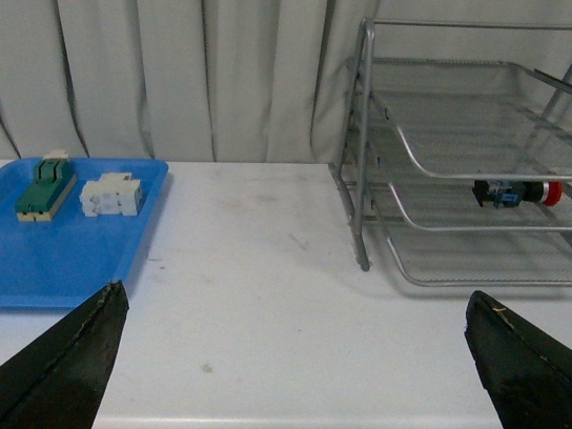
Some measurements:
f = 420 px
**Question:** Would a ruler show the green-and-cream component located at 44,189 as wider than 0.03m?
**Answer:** yes

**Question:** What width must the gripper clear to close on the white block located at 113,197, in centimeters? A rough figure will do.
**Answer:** 8cm, roughly.

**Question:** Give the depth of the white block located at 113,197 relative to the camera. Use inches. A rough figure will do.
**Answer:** The depth is 23in.

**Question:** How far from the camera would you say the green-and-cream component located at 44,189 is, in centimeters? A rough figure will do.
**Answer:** Estimated at 61cm.

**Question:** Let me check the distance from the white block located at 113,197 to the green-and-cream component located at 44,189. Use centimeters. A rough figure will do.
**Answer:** About 11cm.

